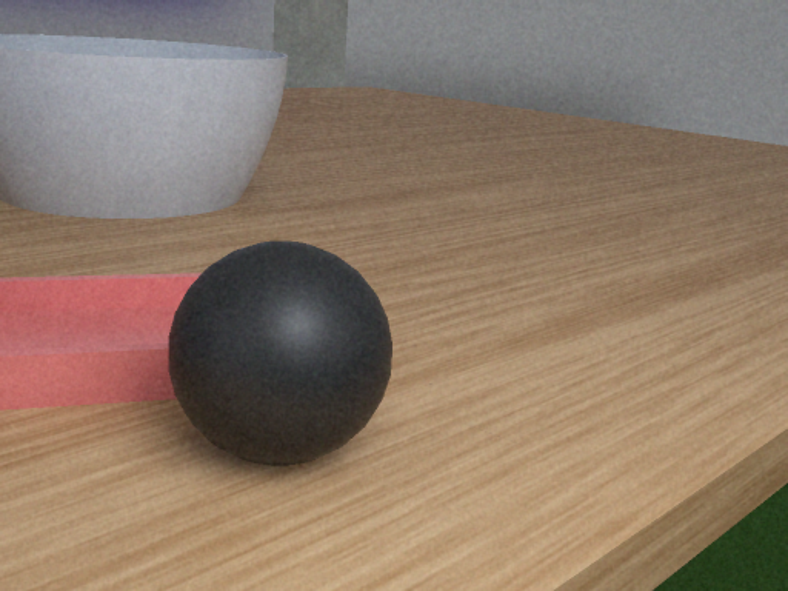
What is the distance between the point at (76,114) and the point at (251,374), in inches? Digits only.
13.6
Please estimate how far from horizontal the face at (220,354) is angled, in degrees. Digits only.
77
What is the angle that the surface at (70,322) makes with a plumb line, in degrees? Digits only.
90
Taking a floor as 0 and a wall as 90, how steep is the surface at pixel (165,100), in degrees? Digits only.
81
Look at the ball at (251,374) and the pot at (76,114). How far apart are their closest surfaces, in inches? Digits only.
10.9
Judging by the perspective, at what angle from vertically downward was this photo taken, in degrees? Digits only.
73
